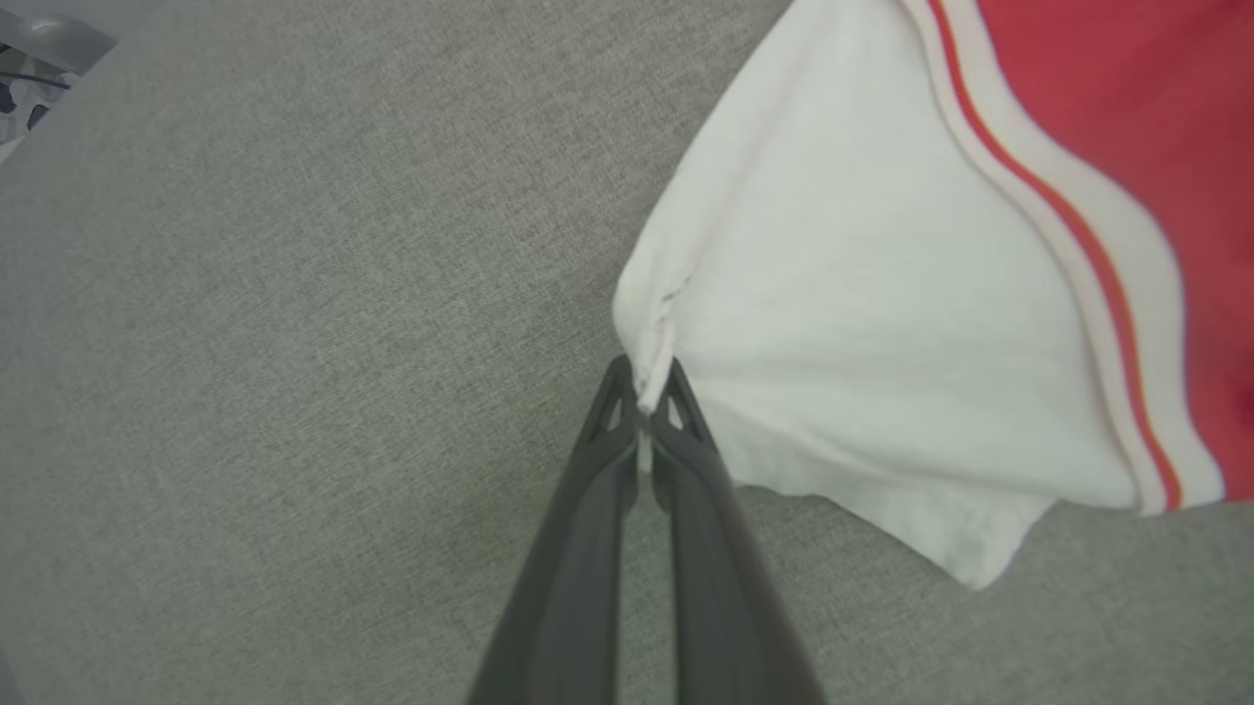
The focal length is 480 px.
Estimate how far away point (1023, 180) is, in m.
0.115
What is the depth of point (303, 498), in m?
0.137
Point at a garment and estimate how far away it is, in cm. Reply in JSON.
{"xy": [846, 282], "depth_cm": 11.9}
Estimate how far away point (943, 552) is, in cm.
11.6
